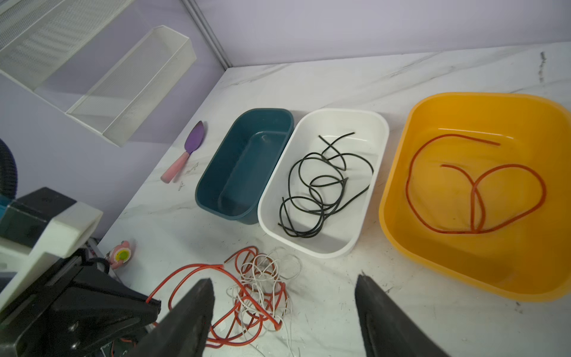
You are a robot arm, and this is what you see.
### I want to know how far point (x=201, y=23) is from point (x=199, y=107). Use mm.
Looks like 271 mm.

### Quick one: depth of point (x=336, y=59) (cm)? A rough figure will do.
59 cm, roughly.

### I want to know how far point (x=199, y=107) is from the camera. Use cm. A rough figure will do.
Somewhere near 73 cm.

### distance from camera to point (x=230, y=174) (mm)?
Roughly 480 mm from the viewpoint.

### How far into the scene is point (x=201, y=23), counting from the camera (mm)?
705 mm.

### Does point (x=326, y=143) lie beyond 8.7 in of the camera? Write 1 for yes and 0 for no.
1

